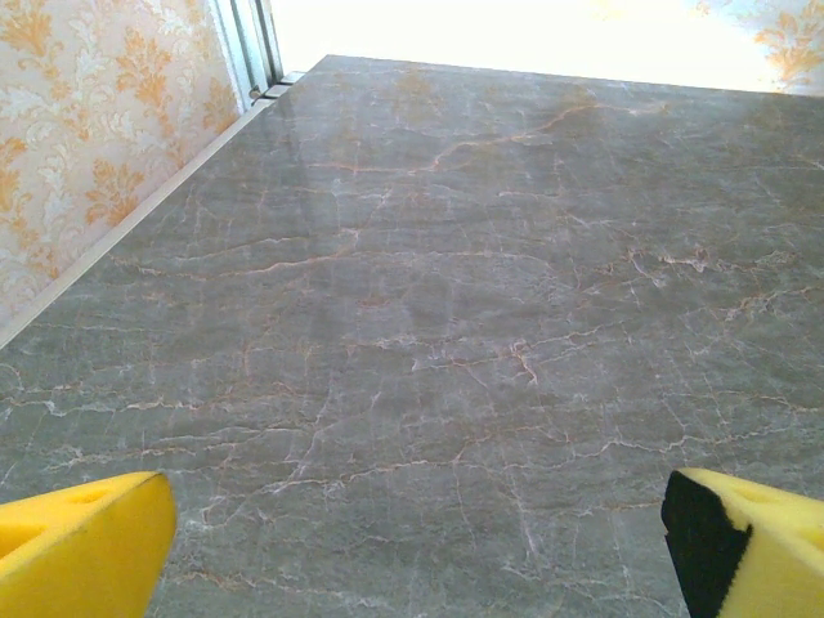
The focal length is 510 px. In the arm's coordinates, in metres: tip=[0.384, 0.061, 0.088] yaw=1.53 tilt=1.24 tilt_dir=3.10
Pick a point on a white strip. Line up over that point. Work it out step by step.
White strip: pixel (198, 161)
Going straight down, the gripper lands at: (414, 614)
Error right in the image ≈ -0.146 m
Error up in the image ≈ 0.272 m
Image right, in the arm's axes = (cos(yaw), sin(yaw)) = (cos(1.53), sin(1.53)) = (0.041, 0.999)
Image up, in the arm's axes = (-sin(yaw), cos(yaw)) = (-0.999, 0.041)
Move = error right × image right + error up × image up = -0.146 × (0.041, 0.999) + 0.272 × (-0.999, 0.041) = (-0.278, -0.135) m
New position = tip + move = (0.384, 0.061) + (-0.278, -0.135) = (0.106, -0.074) m
Distance to move = √((-0.278)² + (-0.135)²) = 0.309 m
Lined up already (within 0.02 m)? 0.309 ≥ 0.02, so no
